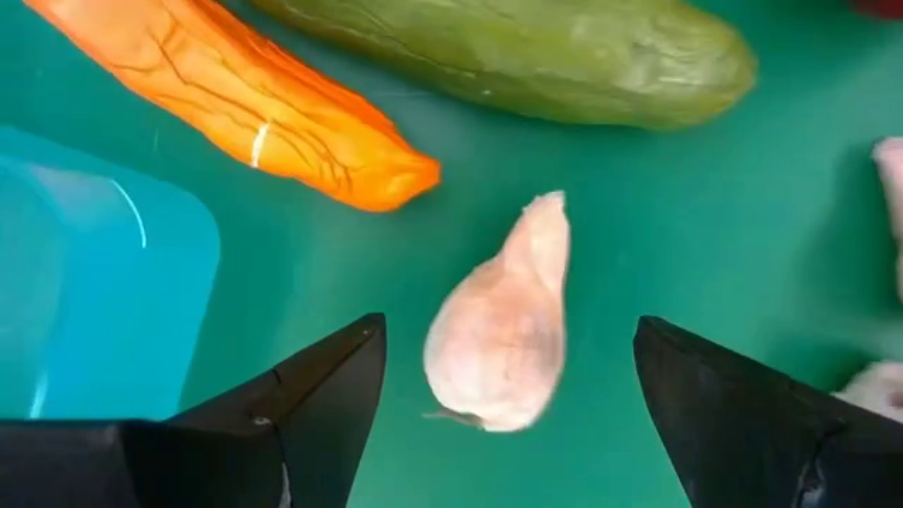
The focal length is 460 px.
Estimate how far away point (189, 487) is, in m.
0.05
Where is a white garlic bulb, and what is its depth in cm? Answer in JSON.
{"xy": [502, 339], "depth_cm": 13.4}
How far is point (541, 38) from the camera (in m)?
0.12
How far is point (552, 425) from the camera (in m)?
0.16
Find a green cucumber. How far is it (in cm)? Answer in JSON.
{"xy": [522, 51], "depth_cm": 11.8}
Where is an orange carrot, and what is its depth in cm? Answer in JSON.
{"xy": [241, 98], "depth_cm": 13.6}
